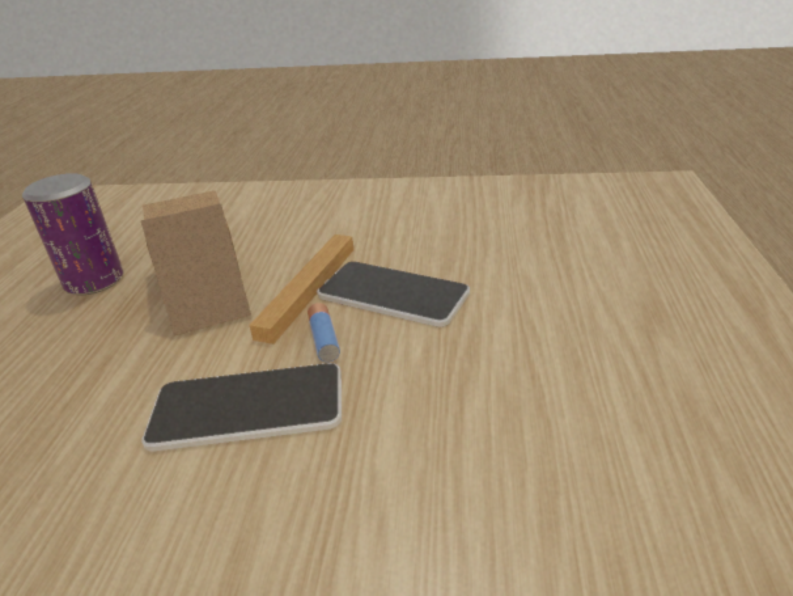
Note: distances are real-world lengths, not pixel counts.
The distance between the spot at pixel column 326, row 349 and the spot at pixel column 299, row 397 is 6 cm.
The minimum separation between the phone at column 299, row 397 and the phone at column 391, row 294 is 9 cm.
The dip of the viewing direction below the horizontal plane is 34°.
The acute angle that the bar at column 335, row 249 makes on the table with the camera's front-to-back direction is 24°.
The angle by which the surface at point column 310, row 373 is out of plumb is 90°.
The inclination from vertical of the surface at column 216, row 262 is 27°.
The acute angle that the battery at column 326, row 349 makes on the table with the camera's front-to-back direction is 12°.
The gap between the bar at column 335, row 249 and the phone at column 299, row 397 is 5 cm.
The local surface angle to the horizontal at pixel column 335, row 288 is 1°.
